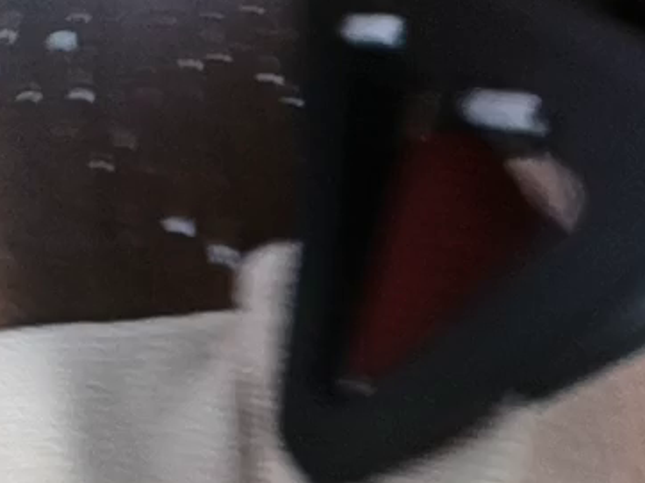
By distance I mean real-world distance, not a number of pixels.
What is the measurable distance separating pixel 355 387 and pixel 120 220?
1.93 inches

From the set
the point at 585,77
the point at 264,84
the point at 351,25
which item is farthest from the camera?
the point at 264,84

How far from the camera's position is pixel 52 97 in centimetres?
9.8

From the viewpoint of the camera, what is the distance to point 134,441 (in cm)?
9.2

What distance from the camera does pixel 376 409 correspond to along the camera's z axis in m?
0.076

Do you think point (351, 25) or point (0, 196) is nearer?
point (351, 25)

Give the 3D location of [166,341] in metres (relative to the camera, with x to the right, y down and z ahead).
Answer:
(-0.027, 0.016, 0.099)

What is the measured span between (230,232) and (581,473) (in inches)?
4.14

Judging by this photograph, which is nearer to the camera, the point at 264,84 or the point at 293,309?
the point at 293,309

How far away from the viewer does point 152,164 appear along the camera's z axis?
4.11 inches

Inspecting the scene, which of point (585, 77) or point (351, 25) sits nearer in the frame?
point (585, 77)

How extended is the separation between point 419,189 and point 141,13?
0.224 ft

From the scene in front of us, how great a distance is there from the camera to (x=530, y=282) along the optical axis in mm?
55

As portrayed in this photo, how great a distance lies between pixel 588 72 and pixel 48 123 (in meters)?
0.087

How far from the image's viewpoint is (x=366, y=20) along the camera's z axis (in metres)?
0.065

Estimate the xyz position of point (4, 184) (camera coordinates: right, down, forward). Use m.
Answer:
(-0.054, -0.010, 0.092)

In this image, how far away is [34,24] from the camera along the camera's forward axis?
99 mm

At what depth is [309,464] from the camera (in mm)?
89

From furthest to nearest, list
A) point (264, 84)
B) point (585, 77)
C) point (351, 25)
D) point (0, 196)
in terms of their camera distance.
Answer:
point (264, 84)
point (0, 196)
point (351, 25)
point (585, 77)

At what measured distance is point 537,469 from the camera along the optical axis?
0.421ft

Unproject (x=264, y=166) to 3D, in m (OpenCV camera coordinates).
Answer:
(-0.011, -0.014, 0.114)

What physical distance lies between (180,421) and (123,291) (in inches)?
0.93

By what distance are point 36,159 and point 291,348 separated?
0.177ft
